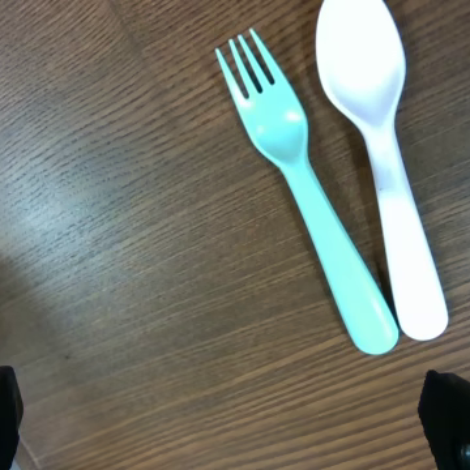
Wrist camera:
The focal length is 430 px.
With a barrier placed midway between the fork near column 270, row 111 and the white spoon near column 360, row 59, which side of it in the image, right or left, would the arm reach to grab the fork near column 270, row 111?
Options: left | right
left
In a pixel editor, which arrow, right or left, would you hold to drag a marker placed on the white spoon near column 360, row 59 over to the fork near column 270, row 111?
Options: left | right
left
